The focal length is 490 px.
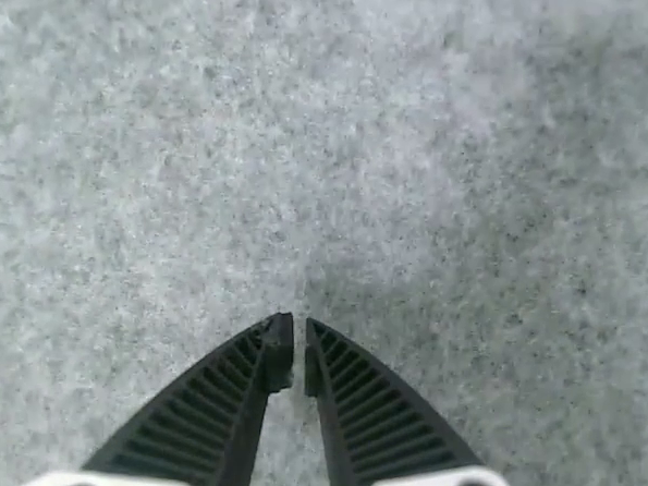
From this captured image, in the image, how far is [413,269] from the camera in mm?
140

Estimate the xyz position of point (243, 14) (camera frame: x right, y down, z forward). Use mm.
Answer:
(-25, -70, 151)

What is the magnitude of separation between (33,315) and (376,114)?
11.6 centimetres

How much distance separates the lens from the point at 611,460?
0.132 metres

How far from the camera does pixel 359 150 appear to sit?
145mm

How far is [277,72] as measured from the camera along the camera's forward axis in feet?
0.488

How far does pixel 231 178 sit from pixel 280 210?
0.058 ft

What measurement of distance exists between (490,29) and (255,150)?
0.079m

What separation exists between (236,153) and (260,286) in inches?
1.58

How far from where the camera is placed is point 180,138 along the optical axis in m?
0.148

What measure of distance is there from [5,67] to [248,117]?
0.255 ft

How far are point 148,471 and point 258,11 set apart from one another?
129mm

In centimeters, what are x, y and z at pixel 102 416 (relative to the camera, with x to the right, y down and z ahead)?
(-6.2, 4.9, 14.0)

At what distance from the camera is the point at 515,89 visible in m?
0.145

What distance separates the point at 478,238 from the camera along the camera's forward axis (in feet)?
0.460

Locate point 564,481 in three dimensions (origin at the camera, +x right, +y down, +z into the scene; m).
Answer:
(0.065, 0.064, 0.132)

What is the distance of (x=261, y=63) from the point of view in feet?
0.490

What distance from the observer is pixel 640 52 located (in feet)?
0.473
